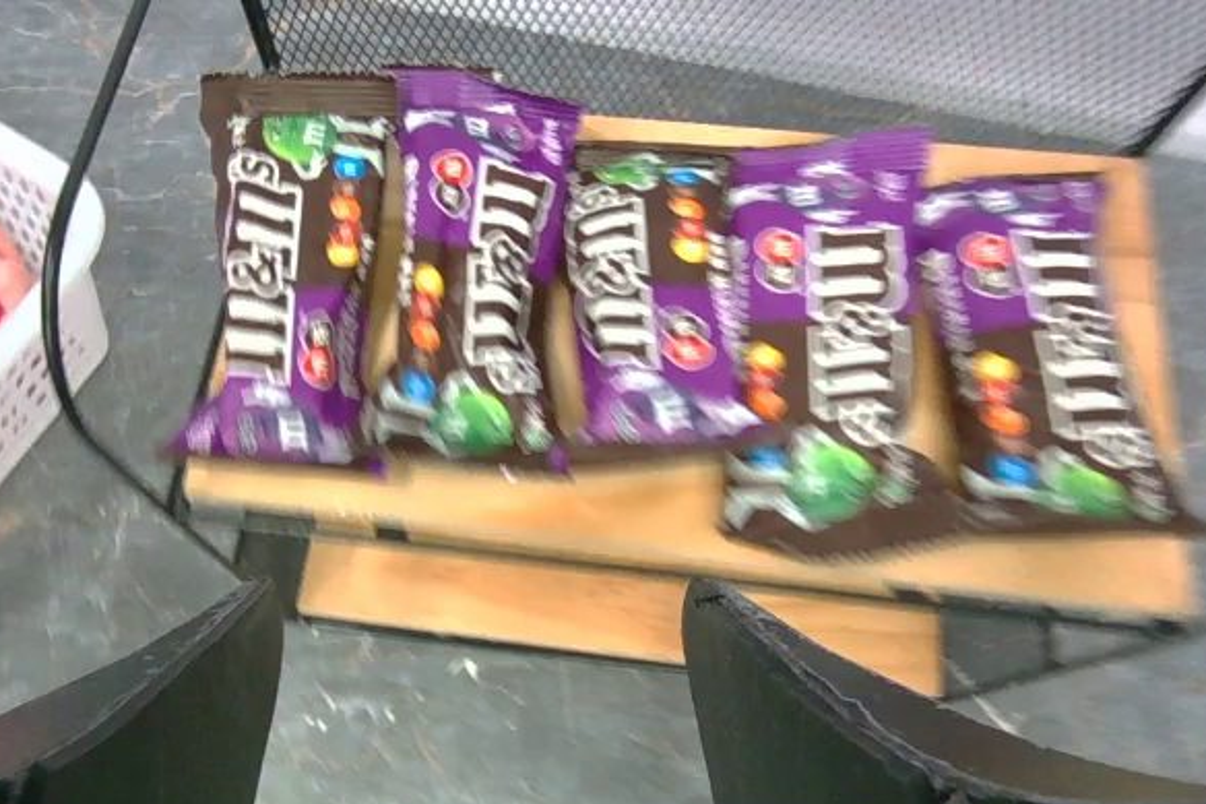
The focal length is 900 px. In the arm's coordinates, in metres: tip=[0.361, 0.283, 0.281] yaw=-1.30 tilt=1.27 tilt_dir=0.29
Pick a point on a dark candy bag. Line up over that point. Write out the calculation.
Dark candy bag: at (837, 495)
Spot straight below the gripper: (513, 757)
Offset right in the picture ≈ 0.090 m
Offset up in the picture ≈ 0.049 m
Picture right, in the arm's axes = (cos(yaw), sin(yaw)) = (cos(-1.30), sin(-1.30)) = (0.267, -0.964)
Picture up, in the arm's axes = (-sin(yaw), cos(yaw)) = (0.964, 0.267)
Move = offset right × picture right + offset up × picture up = 0.090 × (0.267, -0.964) + 0.049 × (0.964, 0.267) = (0.071, -0.074) m
Goal = tip + move = (0.361, 0.283) + (0.071, -0.074) = (0.432, 0.209) m
Length of the move = √(0.071² + (-0.074)²) = 0.103 m
Lined up before moving (within 0.02 m)? 0.103 ≥ 0.02, so no
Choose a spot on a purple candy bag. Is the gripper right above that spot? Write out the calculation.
Purple candy bag: at (459, 404)
Spot straight below the gripper: (513, 757)
Offset right in the picture ≈ -0.010 m
Offset up in the picture ≈ 0.076 m
Picture right, in the arm's axes = (cos(yaw), sin(yaw)) = (cos(-1.30), sin(-1.30)) = (0.267, -0.964)
Picture up, in the arm's axes = (-sin(yaw), cos(yaw)) = (0.964, 0.267)
Move = offset right × picture right + offset up × picture up = -0.010 × (0.267, -0.964) + 0.076 × (0.964, 0.267) = (0.071, 0.030) m
Goal = tip + move = (0.361, 0.283) + (0.071, 0.030) = (0.432, 0.313) m
Length of the move = √(0.071² + 0.030²) = 0.077 m
Lined up (within 0.02 m)? 0.077 ≥ 0.02, so no
